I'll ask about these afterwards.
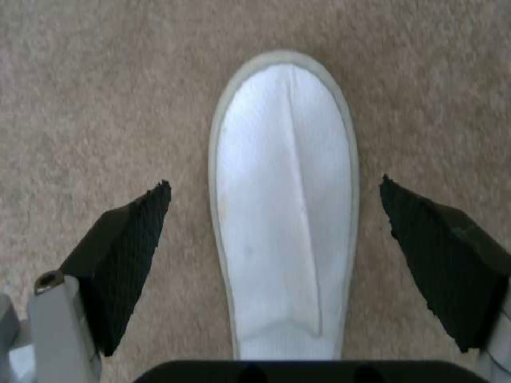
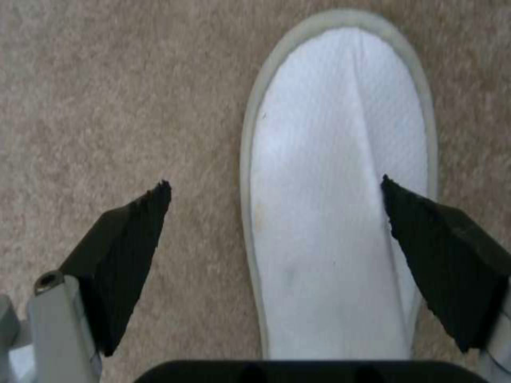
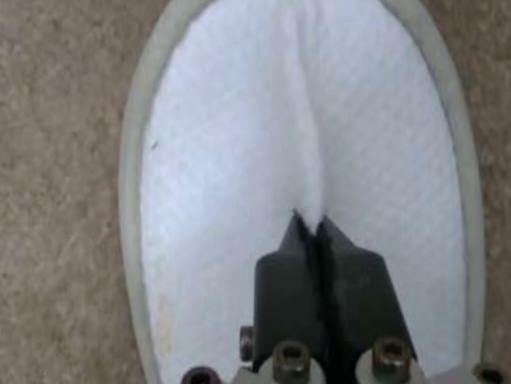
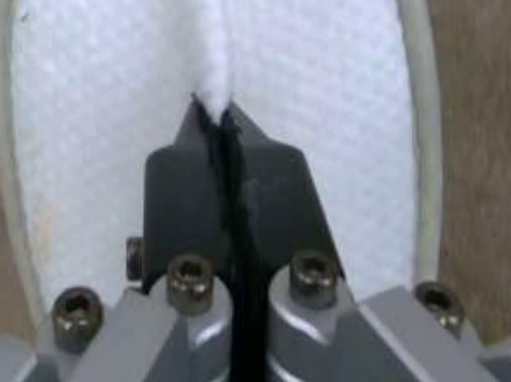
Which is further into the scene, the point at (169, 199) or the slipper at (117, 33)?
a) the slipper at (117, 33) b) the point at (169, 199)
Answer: a)
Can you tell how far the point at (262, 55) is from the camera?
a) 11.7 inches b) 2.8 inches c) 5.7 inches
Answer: c)
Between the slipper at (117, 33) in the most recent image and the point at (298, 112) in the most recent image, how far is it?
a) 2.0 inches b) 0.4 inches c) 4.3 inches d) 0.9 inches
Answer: a)
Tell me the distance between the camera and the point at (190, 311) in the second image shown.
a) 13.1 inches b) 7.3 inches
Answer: b)
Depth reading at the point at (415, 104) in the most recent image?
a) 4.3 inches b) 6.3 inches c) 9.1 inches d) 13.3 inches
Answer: b)
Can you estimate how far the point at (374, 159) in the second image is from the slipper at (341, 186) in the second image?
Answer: 0.8 inches
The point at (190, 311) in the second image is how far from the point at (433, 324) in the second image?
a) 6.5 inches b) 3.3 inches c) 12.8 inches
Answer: a)
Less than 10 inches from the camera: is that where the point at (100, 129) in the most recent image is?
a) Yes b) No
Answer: a)
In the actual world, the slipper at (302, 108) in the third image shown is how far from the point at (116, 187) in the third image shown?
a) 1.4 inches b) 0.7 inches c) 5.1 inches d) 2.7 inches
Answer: d)
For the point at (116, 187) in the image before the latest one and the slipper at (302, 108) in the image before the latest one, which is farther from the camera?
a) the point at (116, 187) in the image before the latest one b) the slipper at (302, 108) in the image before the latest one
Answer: a)
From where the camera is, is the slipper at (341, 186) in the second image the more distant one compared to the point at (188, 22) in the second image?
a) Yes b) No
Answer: b)
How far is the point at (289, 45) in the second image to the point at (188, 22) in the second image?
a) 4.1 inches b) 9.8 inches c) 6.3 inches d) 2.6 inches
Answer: d)
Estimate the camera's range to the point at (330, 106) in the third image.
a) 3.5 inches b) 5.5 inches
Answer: b)
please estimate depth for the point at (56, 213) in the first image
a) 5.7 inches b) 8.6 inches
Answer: b)
